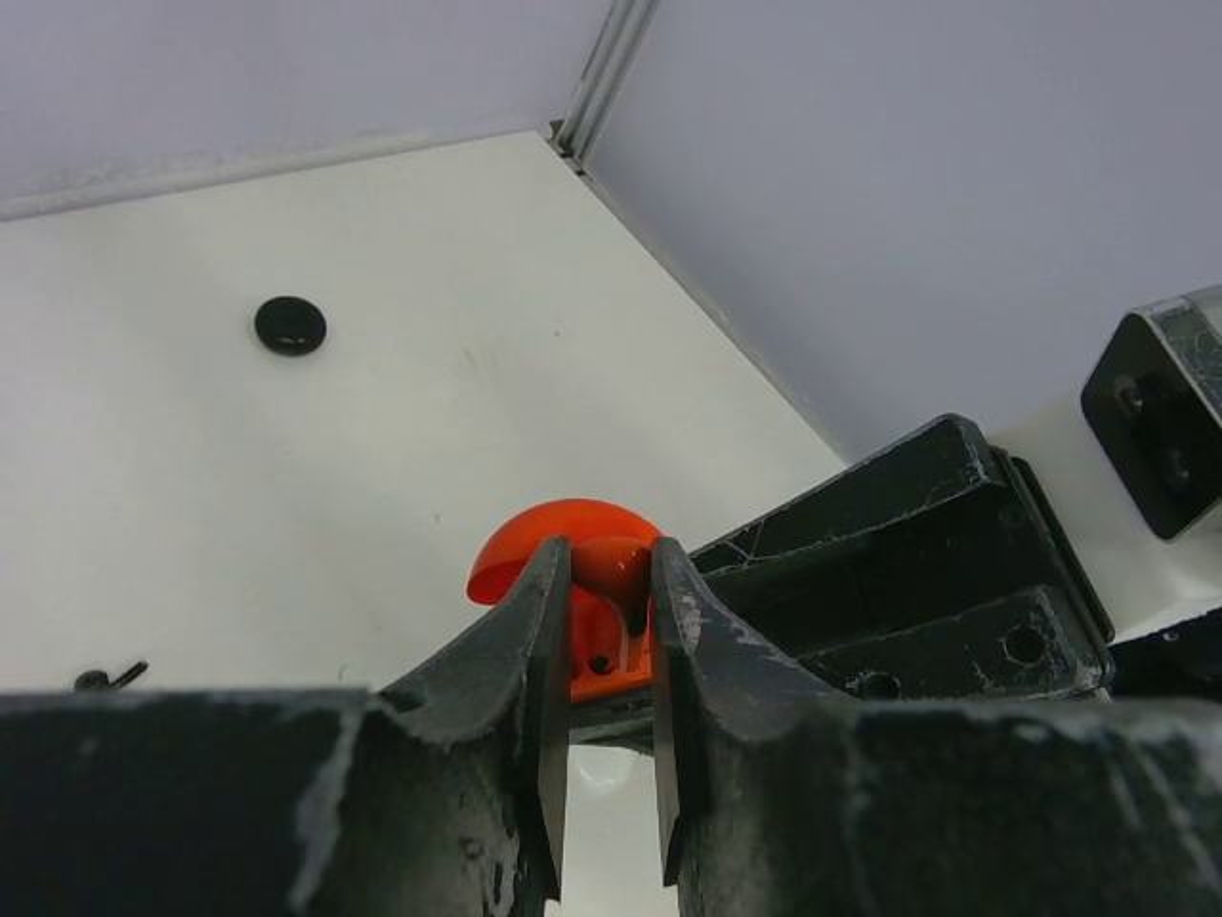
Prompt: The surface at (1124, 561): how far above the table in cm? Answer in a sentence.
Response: It's 37.8 cm up.

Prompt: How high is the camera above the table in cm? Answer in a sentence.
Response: It's 46.7 cm up.

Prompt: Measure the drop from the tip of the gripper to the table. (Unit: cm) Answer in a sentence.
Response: The drop is 34.5 cm.

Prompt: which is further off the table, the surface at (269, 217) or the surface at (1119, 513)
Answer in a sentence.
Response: The surface at (1119, 513) is higher.

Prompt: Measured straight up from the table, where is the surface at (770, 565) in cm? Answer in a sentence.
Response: It's 32.8 cm up.

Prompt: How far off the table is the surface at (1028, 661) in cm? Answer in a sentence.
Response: It's 36.4 cm up.

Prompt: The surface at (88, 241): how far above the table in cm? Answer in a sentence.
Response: Its height is 0.0 cm.

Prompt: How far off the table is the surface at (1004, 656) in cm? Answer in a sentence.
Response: Its height is 36.1 cm.

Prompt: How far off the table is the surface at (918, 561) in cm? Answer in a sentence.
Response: It's 34.3 cm up.

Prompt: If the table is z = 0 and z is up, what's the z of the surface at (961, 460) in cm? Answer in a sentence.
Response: Its height is 36.9 cm.

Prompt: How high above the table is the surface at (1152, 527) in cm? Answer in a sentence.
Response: It's 38.7 cm up.

